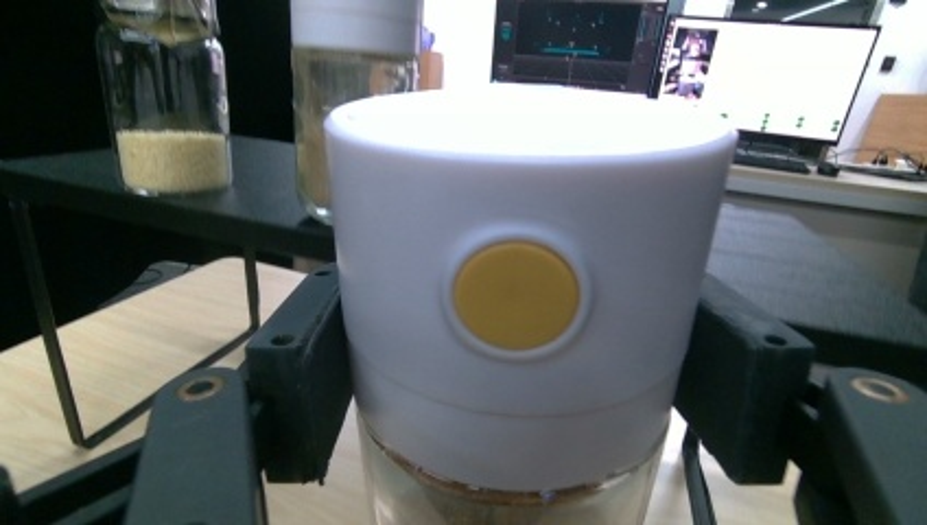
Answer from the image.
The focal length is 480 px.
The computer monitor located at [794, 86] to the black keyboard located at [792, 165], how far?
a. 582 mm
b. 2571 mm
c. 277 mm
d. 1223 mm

c. 277 mm

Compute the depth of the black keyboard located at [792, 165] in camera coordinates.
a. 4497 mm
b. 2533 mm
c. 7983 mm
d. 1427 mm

d. 1427 mm

